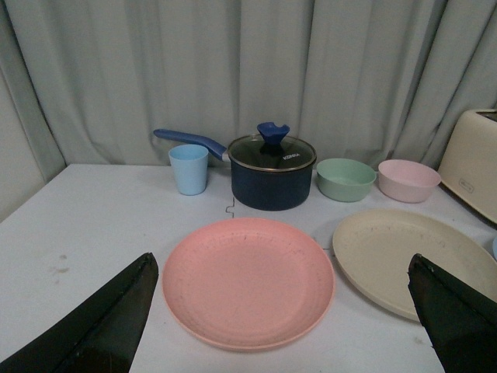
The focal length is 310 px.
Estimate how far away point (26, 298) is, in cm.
40.1
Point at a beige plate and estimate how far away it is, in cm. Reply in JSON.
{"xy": [377, 242], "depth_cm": 50.0}
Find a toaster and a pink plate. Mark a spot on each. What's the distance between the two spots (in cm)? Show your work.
Toaster: at (468, 166), depth ≈ 59.5 cm
Pink plate: at (249, 281), depth ≈ 42.8 cm
Gap in the image plane ≈ 45.9 cm
Depth gap = 59.5 − 42.8 = 16.7 cm
Total distance = √(gap in the image plane² + depth gap²) = √(45.9² + 16.7²) = 48.8 cm
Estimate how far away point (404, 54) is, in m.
0.569
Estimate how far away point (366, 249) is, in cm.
48.8
